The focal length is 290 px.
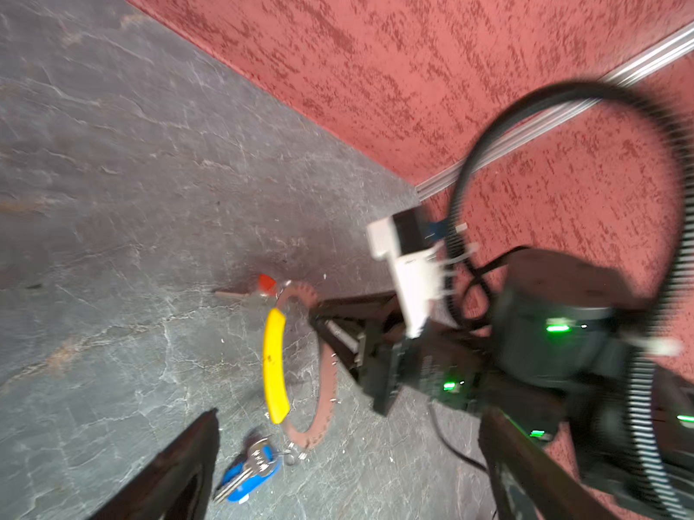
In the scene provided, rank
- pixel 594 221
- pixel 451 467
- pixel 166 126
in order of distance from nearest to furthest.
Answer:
pixel 166 126, pixel 451 467, pixel 594 221

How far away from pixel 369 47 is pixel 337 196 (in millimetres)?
216

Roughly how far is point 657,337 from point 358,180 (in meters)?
0.500

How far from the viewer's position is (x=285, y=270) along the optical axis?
0.364m

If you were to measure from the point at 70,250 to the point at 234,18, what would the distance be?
0.333 meters

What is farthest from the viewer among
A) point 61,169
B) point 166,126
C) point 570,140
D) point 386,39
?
point 570,140

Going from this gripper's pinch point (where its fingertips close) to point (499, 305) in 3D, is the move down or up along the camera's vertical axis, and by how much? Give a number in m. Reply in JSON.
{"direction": "up", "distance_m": 0.024}

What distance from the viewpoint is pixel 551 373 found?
0.172 m

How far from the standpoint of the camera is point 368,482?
0.350m

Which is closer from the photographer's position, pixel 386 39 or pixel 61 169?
pixel 61 169

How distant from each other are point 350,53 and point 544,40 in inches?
13.76

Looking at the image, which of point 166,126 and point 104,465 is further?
point 166,126

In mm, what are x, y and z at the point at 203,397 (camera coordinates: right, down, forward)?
(-120, 108, 248)

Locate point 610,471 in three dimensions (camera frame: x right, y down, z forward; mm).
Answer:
(155, 116, 170)

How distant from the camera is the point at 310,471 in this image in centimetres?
29.9

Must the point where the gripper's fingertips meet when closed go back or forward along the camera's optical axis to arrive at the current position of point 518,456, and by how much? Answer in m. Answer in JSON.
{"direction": "back", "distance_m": 0.021}

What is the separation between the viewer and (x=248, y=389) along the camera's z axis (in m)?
0.279

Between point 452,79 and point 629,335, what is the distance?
0.522 m

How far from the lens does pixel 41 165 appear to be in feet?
0.714

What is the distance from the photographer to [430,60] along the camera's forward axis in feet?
1.612

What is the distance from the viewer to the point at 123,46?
0.982ft

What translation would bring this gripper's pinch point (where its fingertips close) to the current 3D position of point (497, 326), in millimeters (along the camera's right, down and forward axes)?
(96, -10, 92)

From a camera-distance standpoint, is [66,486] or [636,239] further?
[636,239]

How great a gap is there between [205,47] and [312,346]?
405 millimetres

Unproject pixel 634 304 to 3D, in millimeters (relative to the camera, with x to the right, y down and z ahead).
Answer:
(150, 22, 150)

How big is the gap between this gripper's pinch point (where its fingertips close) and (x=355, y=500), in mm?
309

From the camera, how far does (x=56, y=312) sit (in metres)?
0.198
